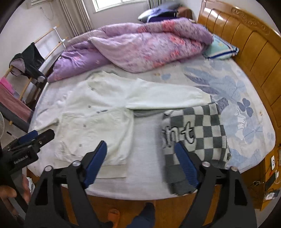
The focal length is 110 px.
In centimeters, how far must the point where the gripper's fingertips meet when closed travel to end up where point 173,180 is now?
31.6

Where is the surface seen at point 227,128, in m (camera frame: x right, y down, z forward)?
(0.460, 0.075, 0.428)

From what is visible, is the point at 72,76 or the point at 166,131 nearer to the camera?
the point at 166,131

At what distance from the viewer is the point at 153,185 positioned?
0.374 metres

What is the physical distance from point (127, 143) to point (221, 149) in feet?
1.310

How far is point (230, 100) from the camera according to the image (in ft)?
1.628

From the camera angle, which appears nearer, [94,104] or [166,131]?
[166,131]

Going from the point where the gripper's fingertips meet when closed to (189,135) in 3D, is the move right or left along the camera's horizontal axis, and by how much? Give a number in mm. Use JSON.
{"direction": "right", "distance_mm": 190}

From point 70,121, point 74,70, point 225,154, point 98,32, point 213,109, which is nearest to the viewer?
point 225,154

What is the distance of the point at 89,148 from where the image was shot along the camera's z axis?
46.6cm

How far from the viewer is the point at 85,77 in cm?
75.5

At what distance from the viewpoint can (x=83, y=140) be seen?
496mm

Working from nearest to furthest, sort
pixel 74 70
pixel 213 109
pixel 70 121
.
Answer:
pixel 213 109 → pixel 70 121 → pixel 74 70

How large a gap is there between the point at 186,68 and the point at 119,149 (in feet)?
2.192

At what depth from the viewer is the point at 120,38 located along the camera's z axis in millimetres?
743

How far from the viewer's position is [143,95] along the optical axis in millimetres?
584

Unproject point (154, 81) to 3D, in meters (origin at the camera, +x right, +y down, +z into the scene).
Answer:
(0.089, -0.205, 0.646)

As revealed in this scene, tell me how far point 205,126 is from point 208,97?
23.4cm

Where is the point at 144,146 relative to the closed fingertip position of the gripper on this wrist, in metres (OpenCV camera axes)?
(0.020, 0.105, 0.330)

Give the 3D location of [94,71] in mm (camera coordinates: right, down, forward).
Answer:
(-360, -341, 764)

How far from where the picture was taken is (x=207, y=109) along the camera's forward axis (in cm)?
40.2

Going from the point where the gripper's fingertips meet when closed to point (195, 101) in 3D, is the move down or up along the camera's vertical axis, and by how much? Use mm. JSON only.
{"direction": "up", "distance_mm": 103}

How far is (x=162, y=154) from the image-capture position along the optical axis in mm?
431

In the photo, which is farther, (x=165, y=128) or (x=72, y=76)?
(x=72, y=76)

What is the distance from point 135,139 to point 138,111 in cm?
14.6

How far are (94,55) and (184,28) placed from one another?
30.04 inches

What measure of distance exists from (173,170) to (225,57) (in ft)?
3.365
